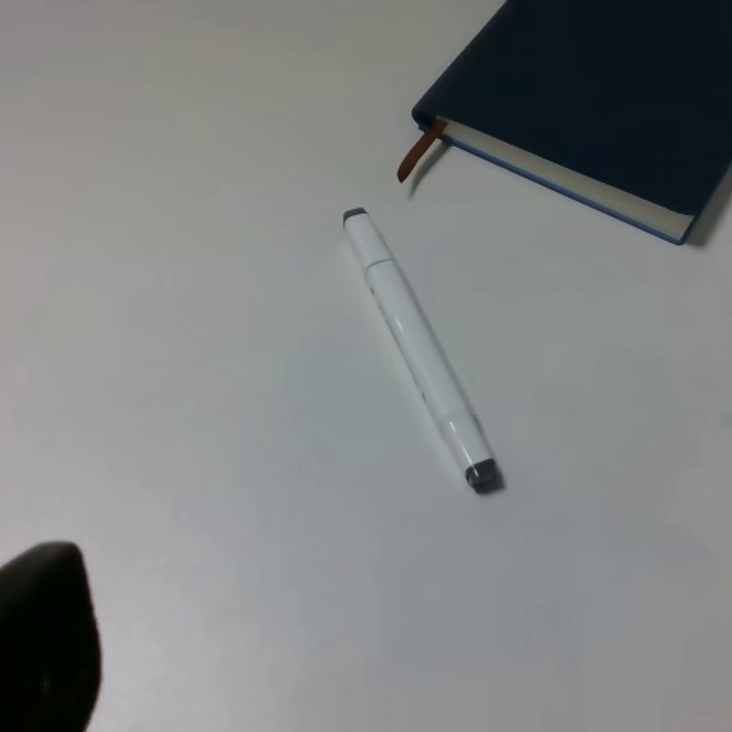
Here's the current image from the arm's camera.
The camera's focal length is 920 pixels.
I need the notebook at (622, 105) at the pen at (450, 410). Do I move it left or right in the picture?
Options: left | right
left
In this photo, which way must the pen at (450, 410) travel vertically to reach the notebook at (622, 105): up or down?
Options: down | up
up
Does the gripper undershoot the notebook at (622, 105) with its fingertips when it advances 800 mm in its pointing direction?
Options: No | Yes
No
